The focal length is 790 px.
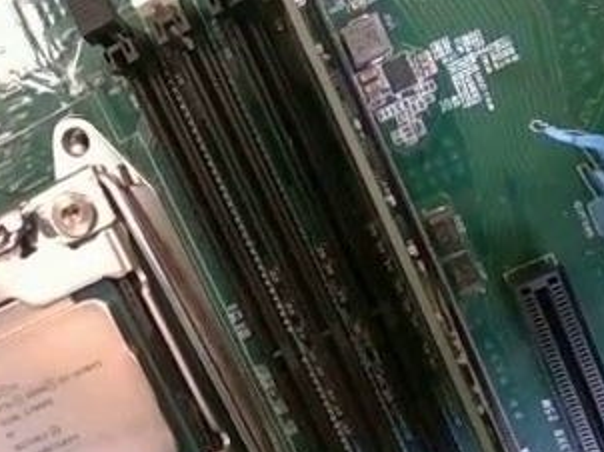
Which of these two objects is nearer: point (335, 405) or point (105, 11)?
point (105, 11)

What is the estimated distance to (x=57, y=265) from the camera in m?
0.150

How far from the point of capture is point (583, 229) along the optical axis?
149 mm

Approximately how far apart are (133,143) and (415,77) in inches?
2.13

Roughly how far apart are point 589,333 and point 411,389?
0.034 metres

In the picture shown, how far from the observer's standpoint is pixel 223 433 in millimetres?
154

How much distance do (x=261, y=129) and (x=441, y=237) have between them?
0.127 ft

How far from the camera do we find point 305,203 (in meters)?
0.149

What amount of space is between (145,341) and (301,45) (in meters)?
0.066

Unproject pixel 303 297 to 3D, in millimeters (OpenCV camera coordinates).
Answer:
(0, 14, 152)

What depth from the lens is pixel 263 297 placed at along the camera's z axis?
0.497 feet

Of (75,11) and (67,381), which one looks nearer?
(75,11)

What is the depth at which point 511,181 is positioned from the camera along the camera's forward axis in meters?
0.149

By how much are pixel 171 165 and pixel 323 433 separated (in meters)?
0.060

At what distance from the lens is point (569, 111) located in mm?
147

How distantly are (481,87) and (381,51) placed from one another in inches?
0.74

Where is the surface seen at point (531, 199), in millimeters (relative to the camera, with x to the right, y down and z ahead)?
(41, -4, 149)

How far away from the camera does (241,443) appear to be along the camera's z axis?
15.5 centimetres

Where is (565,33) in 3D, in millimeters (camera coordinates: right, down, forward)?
(45, -33, 145)

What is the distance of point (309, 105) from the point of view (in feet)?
0.476
